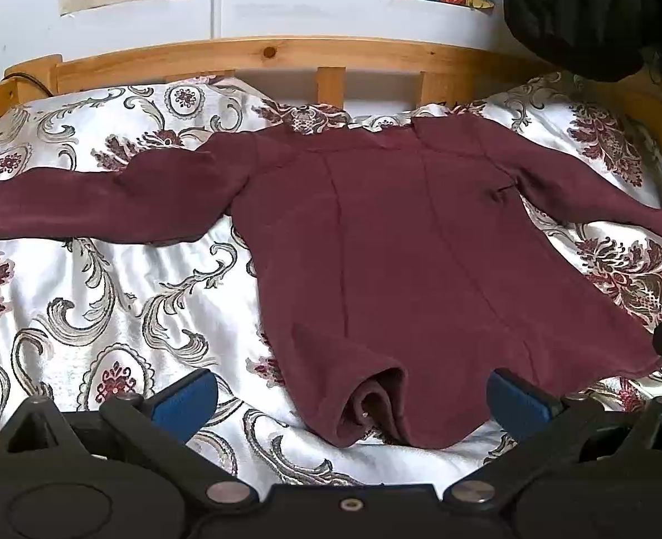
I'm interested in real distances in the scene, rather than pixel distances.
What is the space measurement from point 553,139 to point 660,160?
0.198m

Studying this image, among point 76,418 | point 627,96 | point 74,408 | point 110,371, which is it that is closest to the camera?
point 76,418

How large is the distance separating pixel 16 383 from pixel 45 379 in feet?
0.101

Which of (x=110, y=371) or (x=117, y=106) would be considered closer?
(x=110, y=371)

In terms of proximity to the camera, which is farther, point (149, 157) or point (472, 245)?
point (472, 245)

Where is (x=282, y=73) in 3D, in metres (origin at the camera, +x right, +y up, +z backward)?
(-0.086, 0.332, -0.654)

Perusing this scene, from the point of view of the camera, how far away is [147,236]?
0.393 meters

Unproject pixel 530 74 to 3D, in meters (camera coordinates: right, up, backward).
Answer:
(0.396, 0.394, -0.703)

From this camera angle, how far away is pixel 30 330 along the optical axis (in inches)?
10.11

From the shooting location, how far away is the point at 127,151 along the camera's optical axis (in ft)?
1.483

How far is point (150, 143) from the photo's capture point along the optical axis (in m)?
0.489

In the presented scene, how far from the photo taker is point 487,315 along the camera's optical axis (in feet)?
1.147

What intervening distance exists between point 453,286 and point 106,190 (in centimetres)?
36.5

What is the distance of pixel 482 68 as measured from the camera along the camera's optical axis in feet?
2.249

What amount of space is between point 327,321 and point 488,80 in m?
0.615

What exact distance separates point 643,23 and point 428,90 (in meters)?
0.409

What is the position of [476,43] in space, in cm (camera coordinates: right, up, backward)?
(28.8, 45.8, -71.9)

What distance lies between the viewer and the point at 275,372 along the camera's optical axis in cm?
30.6

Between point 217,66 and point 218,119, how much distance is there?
115mm

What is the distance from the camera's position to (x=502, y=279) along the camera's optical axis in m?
0.397

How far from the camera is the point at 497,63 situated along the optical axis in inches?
26.90

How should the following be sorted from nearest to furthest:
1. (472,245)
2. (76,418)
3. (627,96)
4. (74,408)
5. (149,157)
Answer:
(76,418), (74,408), (149,157), (472,245), (627,96)
